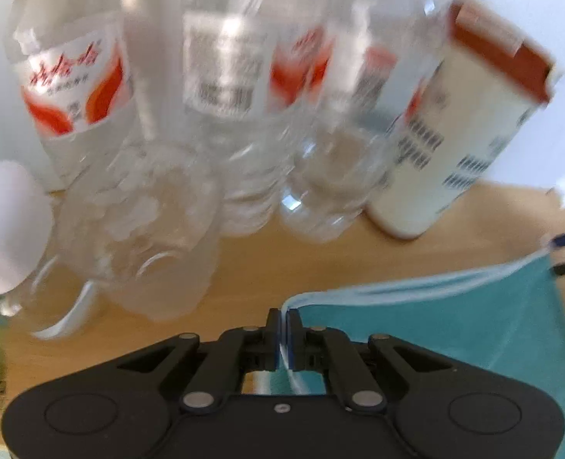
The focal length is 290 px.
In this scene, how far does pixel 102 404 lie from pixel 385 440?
0.204 ft

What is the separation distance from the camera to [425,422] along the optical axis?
46 mm

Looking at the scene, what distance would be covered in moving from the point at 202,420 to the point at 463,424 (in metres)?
0.056

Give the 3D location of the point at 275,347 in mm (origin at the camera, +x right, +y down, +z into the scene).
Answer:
(-3, 39, 92)

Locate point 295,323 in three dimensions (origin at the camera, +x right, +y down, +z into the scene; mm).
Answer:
(5, 36, 108)

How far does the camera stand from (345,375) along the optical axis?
0.065 m

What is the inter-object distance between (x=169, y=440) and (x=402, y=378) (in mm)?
56

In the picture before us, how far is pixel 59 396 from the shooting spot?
0.046 meters

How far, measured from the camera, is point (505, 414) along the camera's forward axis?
4.0 centimetres

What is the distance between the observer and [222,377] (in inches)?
2.49

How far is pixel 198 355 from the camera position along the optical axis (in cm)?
8.0

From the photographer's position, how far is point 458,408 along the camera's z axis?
0.047 m

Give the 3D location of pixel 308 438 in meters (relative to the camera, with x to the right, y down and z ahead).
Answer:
(0.005, 0.041, 0.046)

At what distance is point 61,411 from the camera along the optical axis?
4.1 cm

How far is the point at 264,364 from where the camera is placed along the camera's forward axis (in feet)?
0.296

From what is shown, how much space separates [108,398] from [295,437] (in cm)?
4.3

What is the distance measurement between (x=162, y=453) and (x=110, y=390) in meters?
0.023

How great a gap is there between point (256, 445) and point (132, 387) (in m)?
0.033
